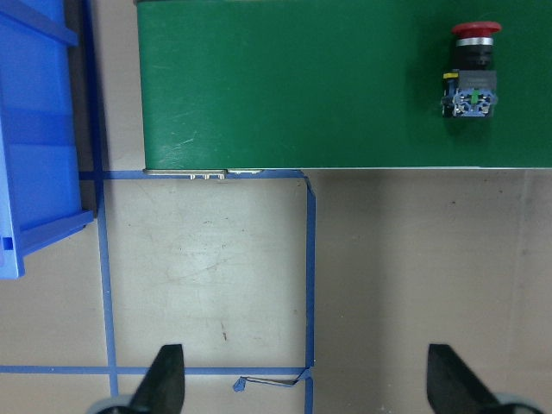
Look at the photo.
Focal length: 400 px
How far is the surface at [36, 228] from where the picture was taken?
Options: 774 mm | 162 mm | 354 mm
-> 354 mm
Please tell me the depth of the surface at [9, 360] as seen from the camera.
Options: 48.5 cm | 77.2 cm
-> 48.5 cm
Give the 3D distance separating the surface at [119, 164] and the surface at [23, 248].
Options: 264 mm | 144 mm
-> 144 mm
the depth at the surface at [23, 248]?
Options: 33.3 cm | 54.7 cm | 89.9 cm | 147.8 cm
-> 33.3 cm
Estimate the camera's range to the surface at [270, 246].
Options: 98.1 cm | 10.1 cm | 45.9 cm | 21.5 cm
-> 45.9 cm
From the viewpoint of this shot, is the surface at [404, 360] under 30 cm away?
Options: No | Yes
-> No
